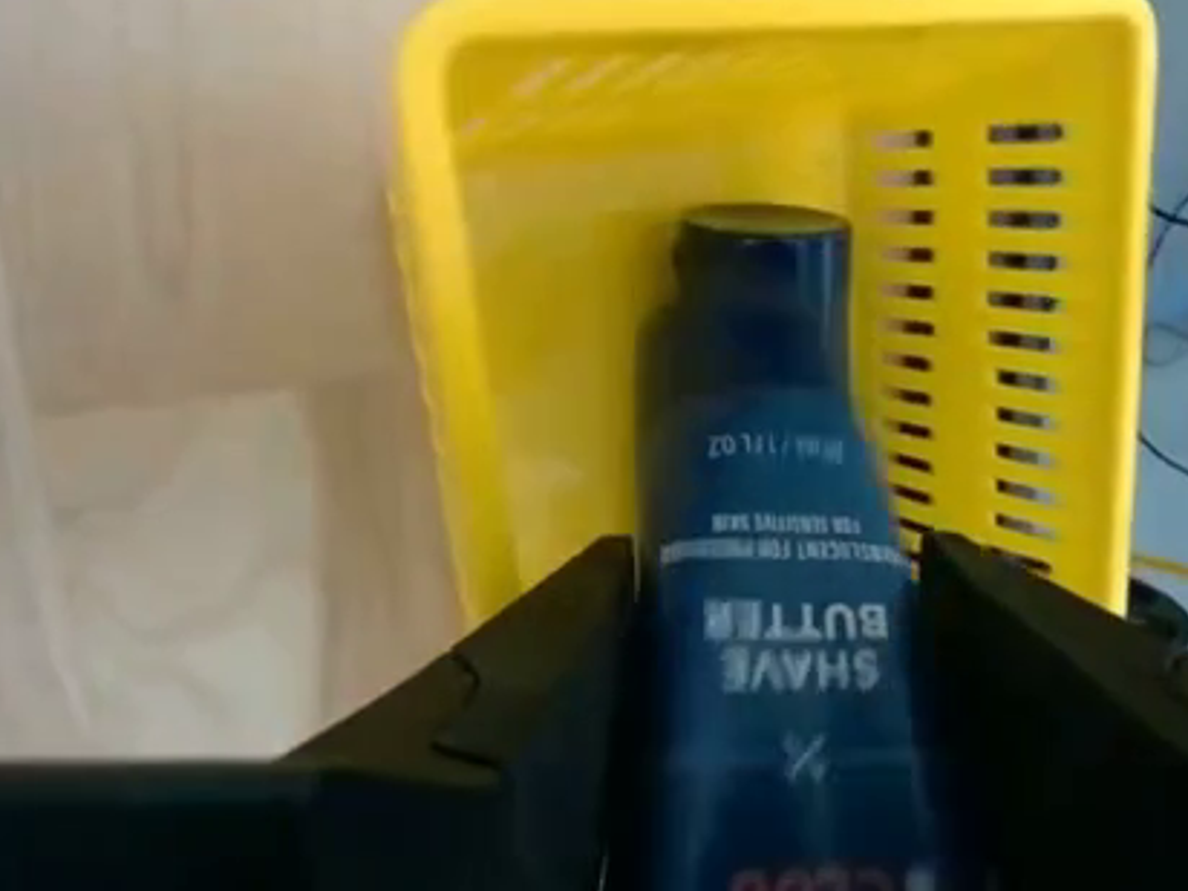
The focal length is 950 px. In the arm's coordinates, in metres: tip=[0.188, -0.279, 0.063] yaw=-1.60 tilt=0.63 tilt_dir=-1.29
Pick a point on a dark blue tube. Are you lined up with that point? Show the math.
Dark blue tube: at (754, 508)
Where the gripper would land, going straight down: (537, 468)
Gap right in the picture: about -0.010 m, ignoring height (the point only appears right of the landing spot because of the viewpoint)
Gap up in the picture: about 0.012 m, ignoring height (the point only appears below the landing spot because of the viewpoint)
Picture right, in the arm's axes = (cos(yaw), sin(yaw)) = (cos(-1.60), sin(-1.60)) = (-0.029, -1.000)
Picture up, in the arm's axes = (-sin(yaw), cos(yaw)) = (1.000, -0.029)
Move = gap right * picture right + gap up * picture up = -0.010 * (-0.029, -1.000) + 0.012 * (1.000, -0.029) = (0.012, 0.010) m
Target = tip + move = (0.188, -0.279) + (0.012, 0.010) = (0.200, -0.269) m
Length of the move = sqrt(0.012^2 + 0.010^2) = 0.016 m
Lined up (within 0.02 m)? 0.016 < 0.02, so yes
